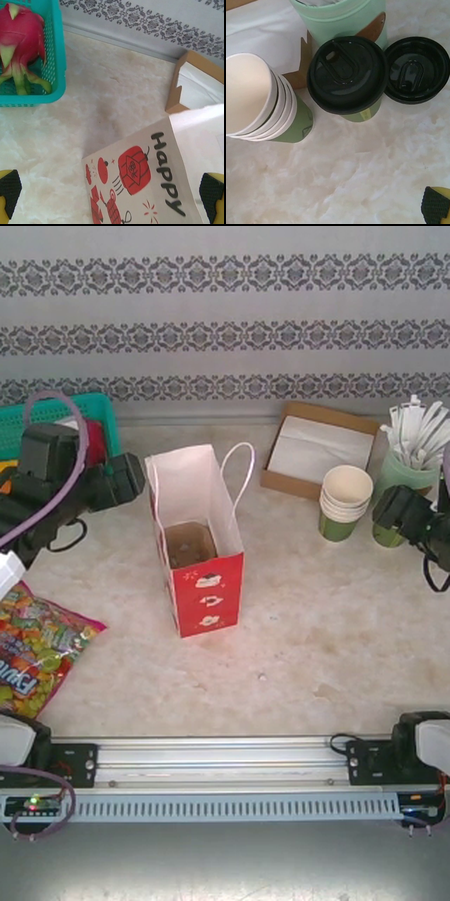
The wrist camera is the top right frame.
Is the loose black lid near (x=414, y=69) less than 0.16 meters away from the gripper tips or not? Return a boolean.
false
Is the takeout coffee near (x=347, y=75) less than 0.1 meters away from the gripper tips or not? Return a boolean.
false
